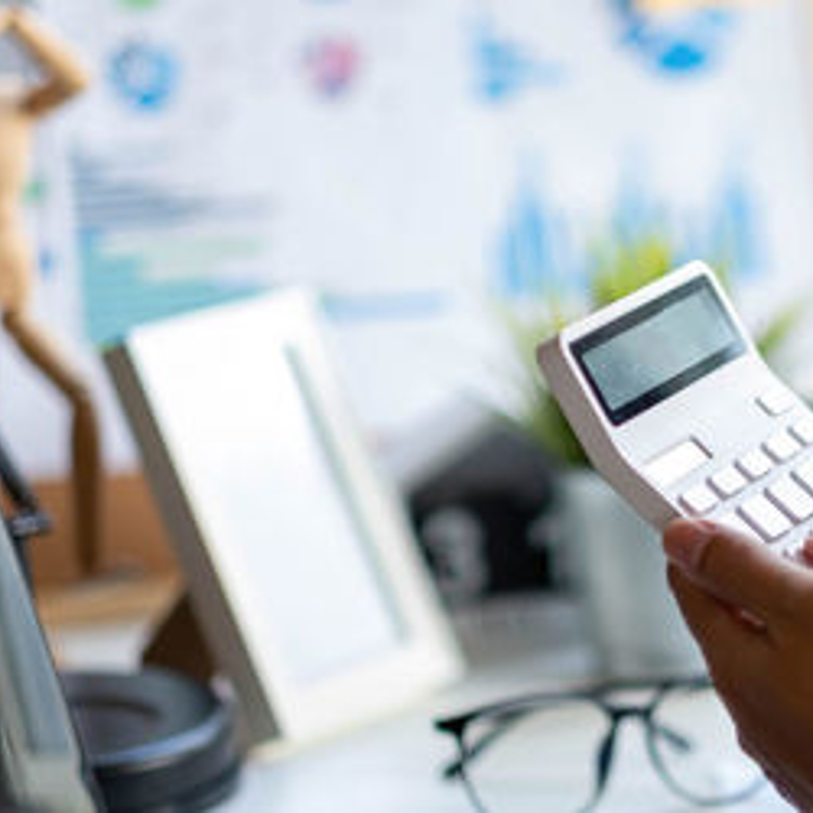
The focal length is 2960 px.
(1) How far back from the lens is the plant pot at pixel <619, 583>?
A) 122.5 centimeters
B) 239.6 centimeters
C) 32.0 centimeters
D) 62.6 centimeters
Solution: A) 122.5 centimeters
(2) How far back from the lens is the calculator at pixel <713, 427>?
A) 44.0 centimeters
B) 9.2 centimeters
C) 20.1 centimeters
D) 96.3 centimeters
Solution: D) 96.3 centimeters
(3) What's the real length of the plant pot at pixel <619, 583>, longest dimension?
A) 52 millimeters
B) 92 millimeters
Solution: B) 92 millimeters
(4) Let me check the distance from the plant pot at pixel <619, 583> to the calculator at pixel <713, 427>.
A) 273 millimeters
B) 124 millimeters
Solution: A) 273 millimeters
